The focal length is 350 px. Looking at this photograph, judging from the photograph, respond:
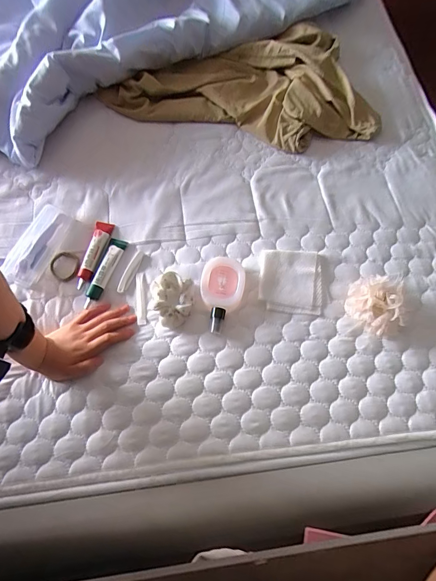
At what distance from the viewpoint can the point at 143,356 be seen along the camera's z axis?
546 millimetres

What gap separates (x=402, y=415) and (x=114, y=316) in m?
0.46

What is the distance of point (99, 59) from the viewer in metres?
0.69

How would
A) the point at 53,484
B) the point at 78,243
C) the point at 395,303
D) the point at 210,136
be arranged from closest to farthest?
the point at 53,484, the point at 395,303, the point at 78,243, the point at 210,136

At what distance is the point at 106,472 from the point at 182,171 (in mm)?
524

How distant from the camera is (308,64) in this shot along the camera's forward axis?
0.75m

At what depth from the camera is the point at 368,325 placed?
1.801 feet

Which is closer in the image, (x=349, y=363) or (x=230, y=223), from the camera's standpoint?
(x=349, y=363)

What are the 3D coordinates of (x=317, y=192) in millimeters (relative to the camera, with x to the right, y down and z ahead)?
(188, -184, 670)

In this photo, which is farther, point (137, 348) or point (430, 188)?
point (430, 188)

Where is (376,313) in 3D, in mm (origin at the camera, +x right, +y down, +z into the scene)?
(242, 36, 537)

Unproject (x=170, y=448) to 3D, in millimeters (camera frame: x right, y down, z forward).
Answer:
(-67, 221, 492)

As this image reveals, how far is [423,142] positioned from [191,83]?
0.48 metres

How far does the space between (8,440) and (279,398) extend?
388mm

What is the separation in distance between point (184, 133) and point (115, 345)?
1.421ft

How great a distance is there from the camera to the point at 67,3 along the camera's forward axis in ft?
2.47

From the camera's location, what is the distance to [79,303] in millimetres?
585

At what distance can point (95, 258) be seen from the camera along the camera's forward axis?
601 millimetres

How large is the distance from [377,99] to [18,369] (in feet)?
3.32

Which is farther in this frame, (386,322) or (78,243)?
(78,243)

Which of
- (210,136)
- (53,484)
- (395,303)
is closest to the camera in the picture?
(53,484)

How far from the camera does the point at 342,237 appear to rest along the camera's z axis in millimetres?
628

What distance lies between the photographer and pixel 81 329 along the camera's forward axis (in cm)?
55.2
